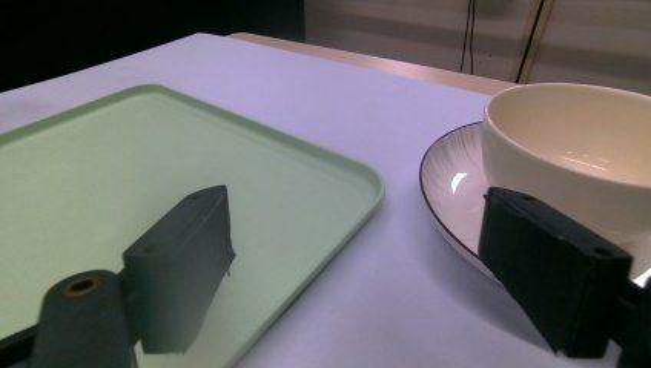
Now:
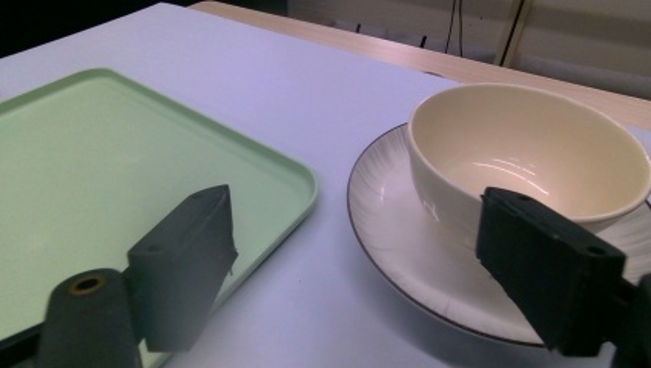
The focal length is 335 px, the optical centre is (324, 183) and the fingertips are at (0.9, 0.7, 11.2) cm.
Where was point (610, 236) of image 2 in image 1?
out of view
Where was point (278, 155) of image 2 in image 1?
[337, 157]
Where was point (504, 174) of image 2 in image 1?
[572, 170]
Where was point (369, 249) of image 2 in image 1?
[450, 240]
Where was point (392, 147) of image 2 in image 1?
[452, 148]
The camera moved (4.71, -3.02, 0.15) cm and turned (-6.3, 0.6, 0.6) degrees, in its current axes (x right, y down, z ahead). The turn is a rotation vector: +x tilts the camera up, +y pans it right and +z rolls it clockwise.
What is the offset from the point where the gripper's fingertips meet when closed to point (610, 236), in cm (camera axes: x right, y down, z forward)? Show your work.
Same point in image 1: out of view, so can't triangulate
Estimated depth ≈ 20.9 cm
Right of the camera ≈ 18.0 cm
Down from the camera ≈ 3.4 cm
Offset = (right, down, depth) - fingertips = (18.0, 3.4, 20.9) - (0.9, 0.7, 11.2) = (17.1, 2.7, 9.7) cm
Would the fingertips close on that exact spot? no
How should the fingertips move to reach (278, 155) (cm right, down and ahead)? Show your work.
Same point in image 1: (337, 157)
Lens distortion: small
Corrected for the turn = (337, 157) rotated by (6.3, -0.6, -0.6) degrees = (333, 119)
Disparity in x = 333 - 278 = 55 px
Pixels from centre = 333 - 324 = 9 px
Depth = (focal length × move right - pixels from centre × move ahead) / disparity = (335 × 4.71 - 9 × 0.15) / 55 = (1577.85 - 1.35) / 55 = 1576.5 / 55 = 28.7 cm
Right of the camera = (x - centre x) × depth / focal length = (278 - 324) × 28.7 / 335 = -3.9 cm
Down from the camera = (y - centre y) × depth / focal length = (155 - 183) × 28.7 / 335 = -2.4 cm
Offset = (right, down, depth) - fingertips = (-3.9, -2.4, 28.7) - (0.9, 0.7, 11.2) = (-4.8, -3.1, 17.5) cm
Would the fingertips close on that exact spot? no
